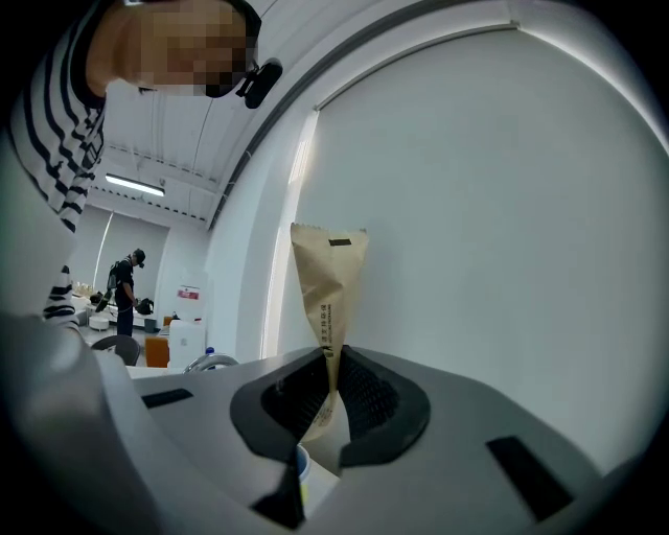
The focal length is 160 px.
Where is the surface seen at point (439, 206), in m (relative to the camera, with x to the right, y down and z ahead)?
(0.215, -0.128, 0.284)

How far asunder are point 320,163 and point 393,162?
15.24 inches

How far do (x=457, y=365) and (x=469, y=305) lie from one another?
10.6 centimetres

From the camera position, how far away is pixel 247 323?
0.51 metres

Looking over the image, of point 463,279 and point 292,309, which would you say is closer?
point 463,279

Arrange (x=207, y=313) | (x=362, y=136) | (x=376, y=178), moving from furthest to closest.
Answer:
(x=207, y=313) > (x=362, y=136) > (x=376, y=178)

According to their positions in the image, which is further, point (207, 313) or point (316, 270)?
point (207, 313)

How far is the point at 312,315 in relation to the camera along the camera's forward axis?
9.2cm

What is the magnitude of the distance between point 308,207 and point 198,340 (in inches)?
55.65

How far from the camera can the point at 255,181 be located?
2.525ft

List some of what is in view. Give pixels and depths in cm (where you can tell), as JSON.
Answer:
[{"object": "distant person", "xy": [123, 288]}, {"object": "packet", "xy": [328, 297], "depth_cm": 9.1}]

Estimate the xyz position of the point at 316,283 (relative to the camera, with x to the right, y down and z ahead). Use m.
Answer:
(-0.012, 0.009, 0.091)

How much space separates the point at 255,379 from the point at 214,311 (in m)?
1.14

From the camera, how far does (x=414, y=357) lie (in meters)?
0.26

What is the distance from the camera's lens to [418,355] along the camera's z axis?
0.831 feet

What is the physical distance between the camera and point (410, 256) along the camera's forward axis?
0.31 meters

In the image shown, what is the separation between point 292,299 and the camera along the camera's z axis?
0.55 meters

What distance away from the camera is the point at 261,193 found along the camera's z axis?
59.5 centimetres
